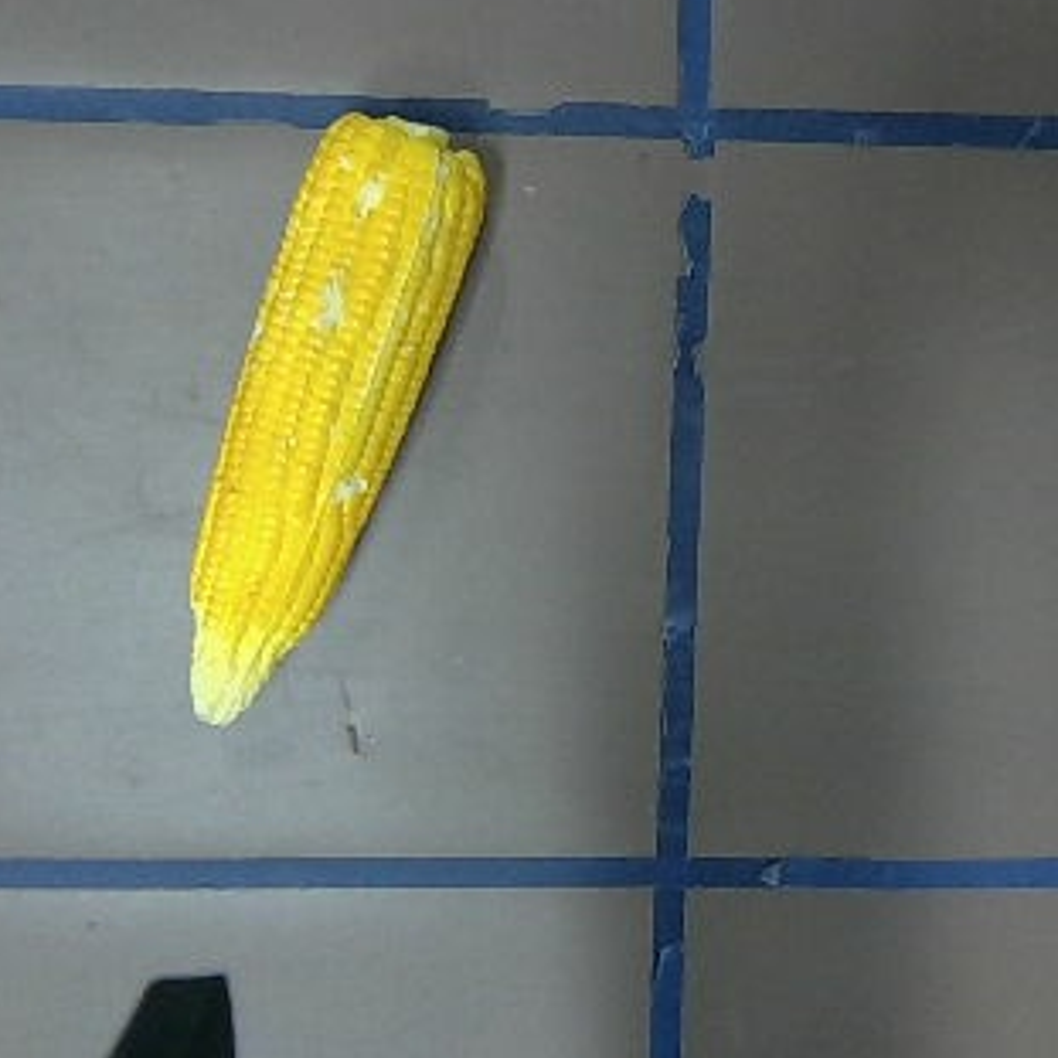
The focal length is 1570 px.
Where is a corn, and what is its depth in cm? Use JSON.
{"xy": [386, 216], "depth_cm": 43.8}
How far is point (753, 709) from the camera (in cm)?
50.5
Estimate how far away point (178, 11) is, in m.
0.464
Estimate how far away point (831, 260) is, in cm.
48.6
